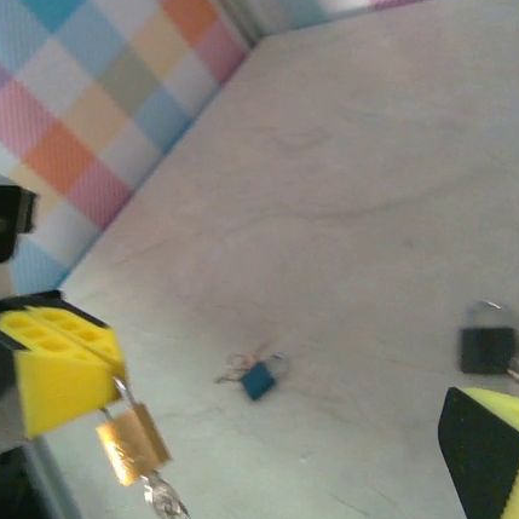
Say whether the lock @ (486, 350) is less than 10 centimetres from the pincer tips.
no
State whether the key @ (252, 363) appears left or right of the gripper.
right
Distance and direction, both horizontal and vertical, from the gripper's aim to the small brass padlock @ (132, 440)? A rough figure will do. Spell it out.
left by three centimetres / down by eight centimetres
